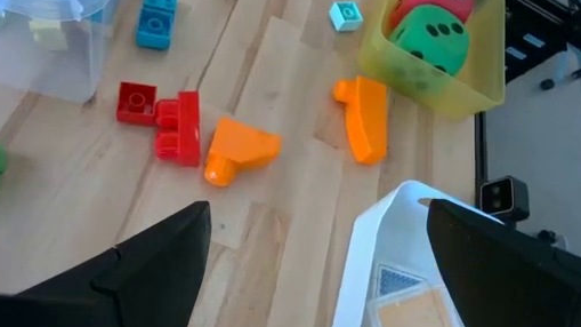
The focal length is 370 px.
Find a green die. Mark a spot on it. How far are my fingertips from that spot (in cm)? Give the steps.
Where the fingertips would meet: at (322, 214), depth ≈ 11.0 cm
Green die: at (430, 36), depth ≈ 42.7 cm
Forward = object depth − fingertip depth = 42.7 − 11.0 = 31.7 cm
Right of the fingertips ≈ 15.5 cm
Down from the fingertips ≈ -15.1 cm
Distance = √(forward² + right² + down²) = √(31.7² + 15.5² + (-15.1)²) = 38.4 cm
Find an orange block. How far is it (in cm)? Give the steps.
Position in the image: (360, 93)
Edge pixels: (360, 77), (360, 162)
Apparent span = 162 − 77 = 85 px
True span ≈ 9.9 cm
Distance = focal length × true span / apparent span = 370 × 9.9 / 85 = 43.1 cm
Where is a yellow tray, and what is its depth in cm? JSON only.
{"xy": [464, 94], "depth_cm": 44.0}
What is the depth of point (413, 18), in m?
0.438
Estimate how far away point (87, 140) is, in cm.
32.3
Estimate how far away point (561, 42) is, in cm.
70.5
